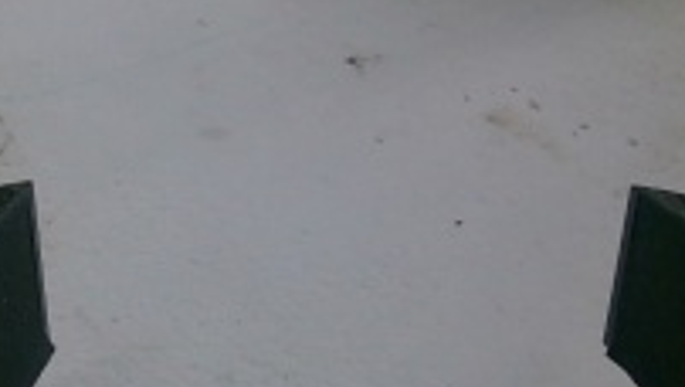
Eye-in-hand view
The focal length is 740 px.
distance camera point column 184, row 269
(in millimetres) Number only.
165
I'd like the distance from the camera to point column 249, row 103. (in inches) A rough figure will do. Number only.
9
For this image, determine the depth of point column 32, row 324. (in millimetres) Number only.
94
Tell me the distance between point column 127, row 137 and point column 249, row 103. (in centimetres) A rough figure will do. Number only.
4
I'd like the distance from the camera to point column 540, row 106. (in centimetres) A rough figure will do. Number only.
23
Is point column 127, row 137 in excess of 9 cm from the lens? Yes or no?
Yes
